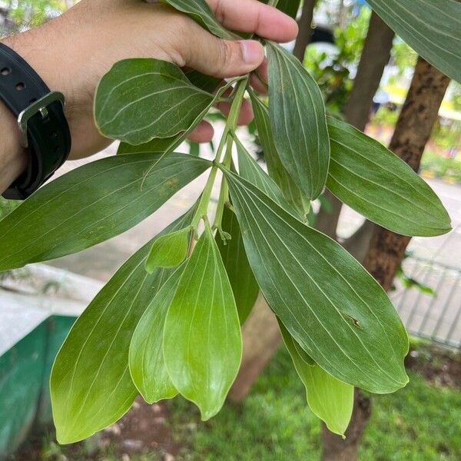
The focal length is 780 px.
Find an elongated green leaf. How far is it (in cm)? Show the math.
Location: (103, 350)
Edges: (64, 442), (193, 210)
Span in the image = √((193 - 64)² + (442 - 210)²) = 265 px
True span ≈ 13.9 cm
Depth = focal length · true span / span in the image = 780 · 13.9 / 265 = 40.9 cm
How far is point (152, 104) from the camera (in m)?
0.369
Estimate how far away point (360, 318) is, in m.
0.376
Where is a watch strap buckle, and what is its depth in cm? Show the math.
Location: (36, 110)
Edges: (19, 131), (58, 91)
Span in the image = √((58 - 19)² + (131 - 91)²) = 56 px
True span ≈ 3.0 cm
Depth = focal length · true span / span in the image = 780 · 3.0 / 56 = 41.8 cm
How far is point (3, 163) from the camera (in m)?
0.451
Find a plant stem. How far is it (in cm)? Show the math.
Location: (218, 157)
Edges: (195, 228), (244, 77)
Span in the image = √((244 - 195)² + (228 - 77)²) = 159 px
True span ≈ 8.6 cm
Depth = focal length · true span / span in the image = 780 · 8.6 / 159 = 42.2 cm
